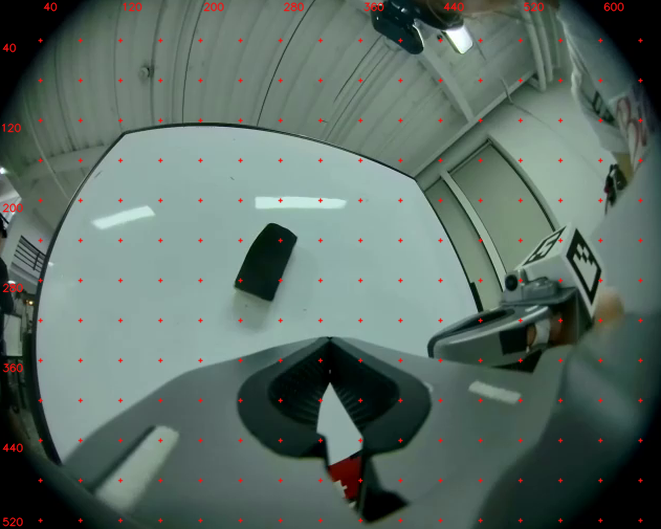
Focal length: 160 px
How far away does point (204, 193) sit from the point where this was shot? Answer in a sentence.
It's about 8.1 inches away.
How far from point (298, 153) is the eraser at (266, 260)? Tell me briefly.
Just about 12.2 inches.
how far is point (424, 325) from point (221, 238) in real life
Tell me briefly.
approx 16.0 inches
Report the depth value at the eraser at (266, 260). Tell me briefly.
7.7 inches from the camera.
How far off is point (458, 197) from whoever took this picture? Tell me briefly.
Roughly 55.6 inches from the viewpoint.
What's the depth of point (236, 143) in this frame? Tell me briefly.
Maybe 10.8 inches.
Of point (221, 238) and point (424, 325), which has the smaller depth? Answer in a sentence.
Pretty sure it's point (221, 238).
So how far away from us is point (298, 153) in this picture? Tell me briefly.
13.5 inches.
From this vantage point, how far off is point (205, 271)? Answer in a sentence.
I'd say 6.8 inches.
